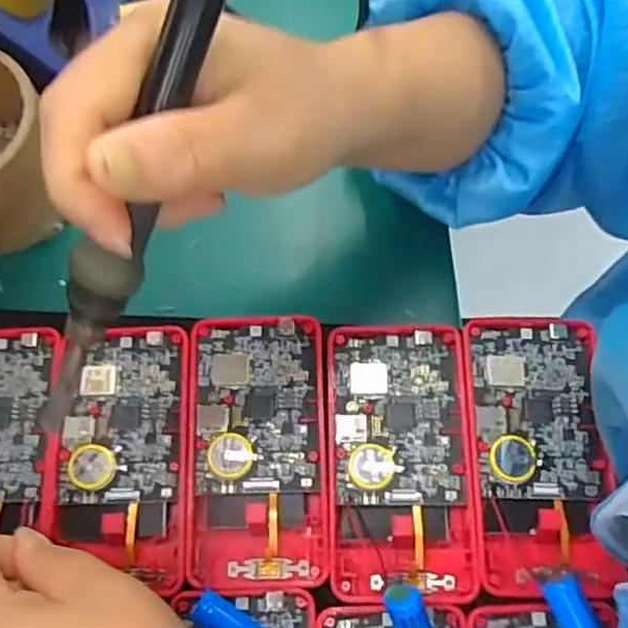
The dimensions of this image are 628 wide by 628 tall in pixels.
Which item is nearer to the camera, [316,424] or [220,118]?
[220,118]

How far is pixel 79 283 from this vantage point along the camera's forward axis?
0.649 ft

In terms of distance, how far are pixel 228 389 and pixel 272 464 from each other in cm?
4.1

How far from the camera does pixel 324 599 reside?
0.264 metres

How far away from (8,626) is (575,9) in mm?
313

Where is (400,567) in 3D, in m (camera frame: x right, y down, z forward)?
(0.037, 0.109, 0.271)

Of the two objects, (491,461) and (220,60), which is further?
(491,461)

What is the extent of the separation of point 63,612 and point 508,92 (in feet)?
0.845

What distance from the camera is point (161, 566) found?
0.272 metres

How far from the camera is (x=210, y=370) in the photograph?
0.990ft

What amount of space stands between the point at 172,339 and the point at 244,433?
0.059 m

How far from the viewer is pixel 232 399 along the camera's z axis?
11.70 inches

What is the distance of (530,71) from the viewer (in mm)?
261

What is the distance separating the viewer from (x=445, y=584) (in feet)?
0.883

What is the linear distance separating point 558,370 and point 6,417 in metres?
0.260

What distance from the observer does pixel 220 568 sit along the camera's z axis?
0.888ft

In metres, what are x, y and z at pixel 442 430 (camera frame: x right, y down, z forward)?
(0.058, 0.053, 0.290)

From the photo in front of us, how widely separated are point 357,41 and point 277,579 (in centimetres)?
21.5

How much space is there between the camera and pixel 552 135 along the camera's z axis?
266mm

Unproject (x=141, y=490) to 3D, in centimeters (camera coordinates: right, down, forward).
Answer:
(-7.8, 8.0, 28.4)
